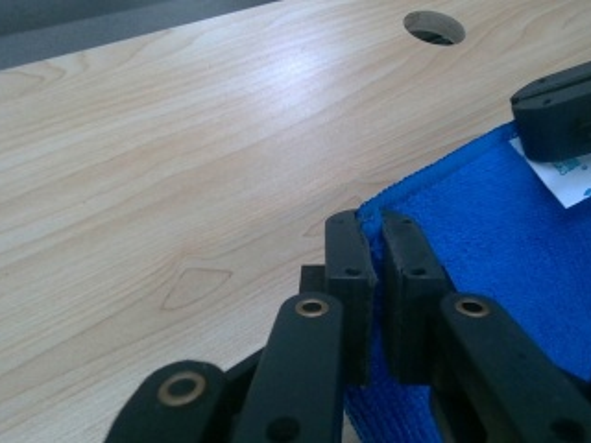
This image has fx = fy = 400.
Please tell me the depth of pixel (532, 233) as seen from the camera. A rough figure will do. 0.14 m
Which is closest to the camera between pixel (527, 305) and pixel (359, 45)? pixel (527, 305)
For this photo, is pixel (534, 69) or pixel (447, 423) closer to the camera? pixel (447, 423)
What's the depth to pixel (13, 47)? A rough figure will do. 1.21 m
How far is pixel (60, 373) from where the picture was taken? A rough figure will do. 0.15 m
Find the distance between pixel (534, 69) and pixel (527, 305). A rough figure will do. 0.24 m
